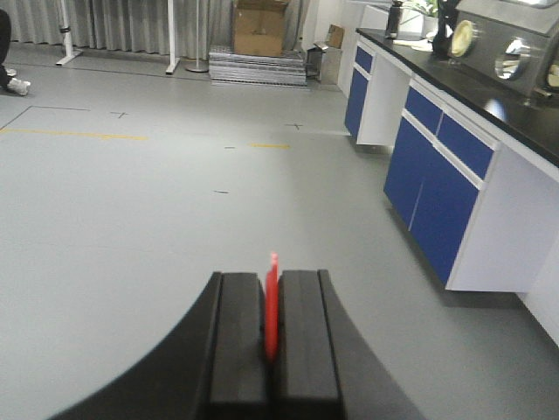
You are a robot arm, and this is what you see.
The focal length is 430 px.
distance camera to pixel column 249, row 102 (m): 3.62
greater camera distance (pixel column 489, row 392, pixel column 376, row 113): pixel column 376, row 113
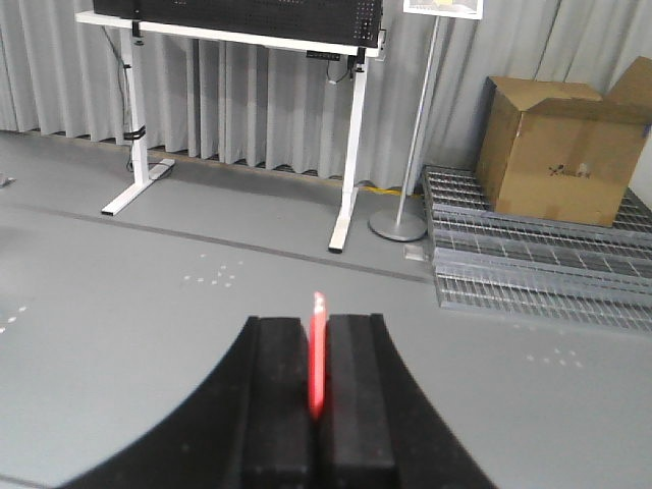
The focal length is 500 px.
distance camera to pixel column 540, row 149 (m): 1.97
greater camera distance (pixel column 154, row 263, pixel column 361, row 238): pixel column 361, row 238
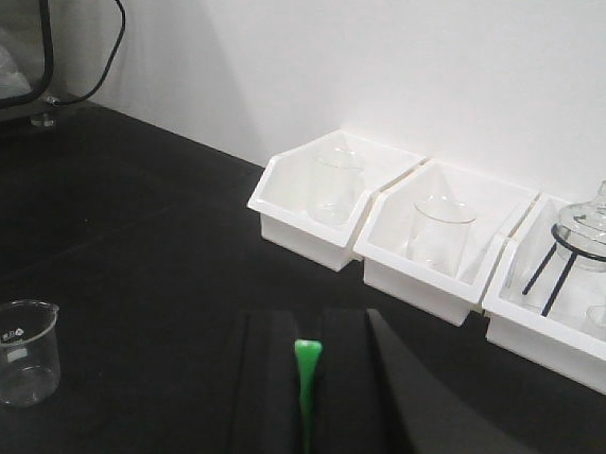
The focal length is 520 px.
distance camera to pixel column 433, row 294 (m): 0.61
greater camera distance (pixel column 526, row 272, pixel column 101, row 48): pixel column 101, row 48
